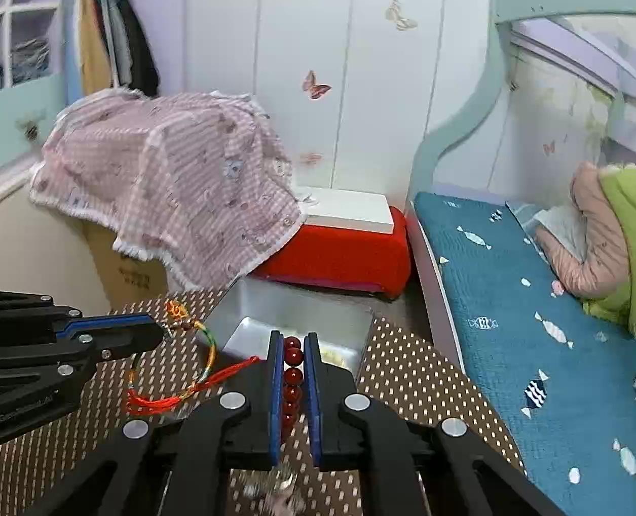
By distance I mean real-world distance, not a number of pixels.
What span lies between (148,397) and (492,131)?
159.5 centimetres

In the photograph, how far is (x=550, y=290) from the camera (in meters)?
0.916

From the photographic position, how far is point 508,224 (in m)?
1.282

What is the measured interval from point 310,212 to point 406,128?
602 millimetres

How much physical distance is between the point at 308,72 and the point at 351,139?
36.9 cm

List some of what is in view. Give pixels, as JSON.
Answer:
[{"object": "red bead bracelet", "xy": [293, 374]}]

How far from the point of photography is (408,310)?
1411mm

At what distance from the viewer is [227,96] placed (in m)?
1.051

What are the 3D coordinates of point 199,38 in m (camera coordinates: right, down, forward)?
(-0.513, -1.011, 1.098)

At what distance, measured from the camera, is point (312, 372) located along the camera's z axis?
0.315 feet

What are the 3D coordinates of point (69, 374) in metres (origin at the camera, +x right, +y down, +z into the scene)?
(-0.094, 0.045, 0.085)

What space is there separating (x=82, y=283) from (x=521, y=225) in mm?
1920

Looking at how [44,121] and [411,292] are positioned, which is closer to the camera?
[44,121]

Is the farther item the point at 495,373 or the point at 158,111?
the point at 158,111

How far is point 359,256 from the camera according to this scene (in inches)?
51.02

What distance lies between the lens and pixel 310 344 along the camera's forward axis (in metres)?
0.112

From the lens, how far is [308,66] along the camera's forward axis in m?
1.185

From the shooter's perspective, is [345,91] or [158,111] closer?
[158,111]
